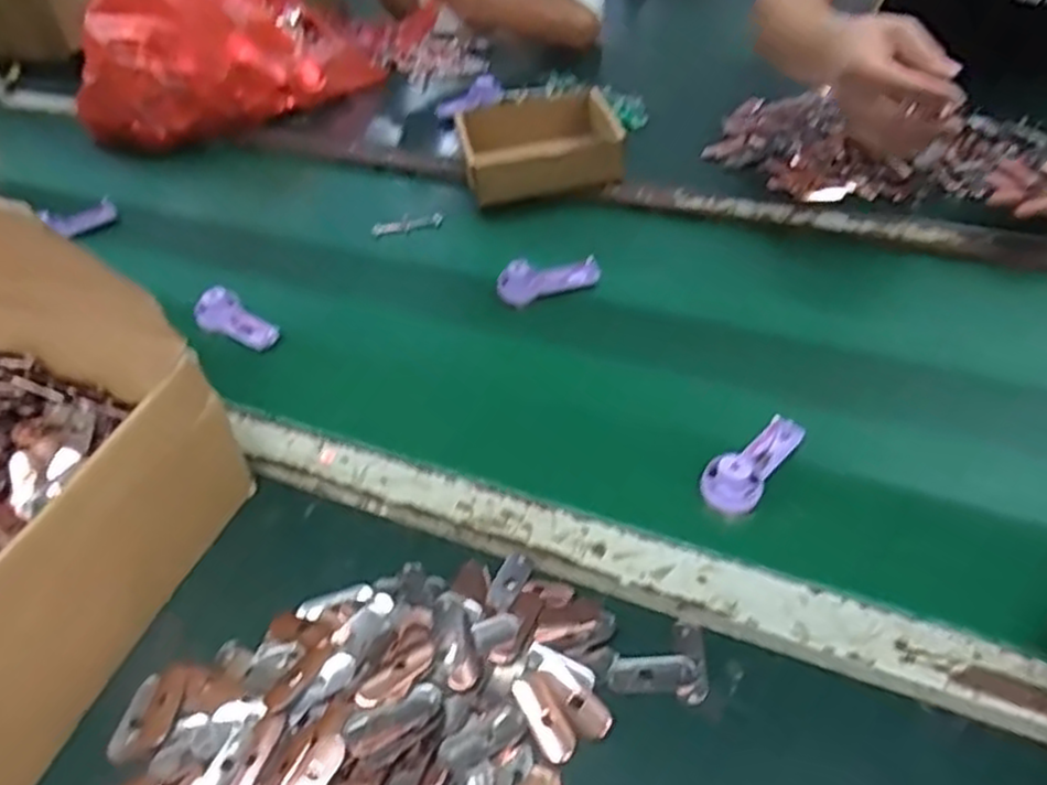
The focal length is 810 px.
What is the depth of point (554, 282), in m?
0.750
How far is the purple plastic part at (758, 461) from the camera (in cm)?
57.8
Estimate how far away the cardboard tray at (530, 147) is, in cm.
91.5
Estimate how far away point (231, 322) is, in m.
0.739
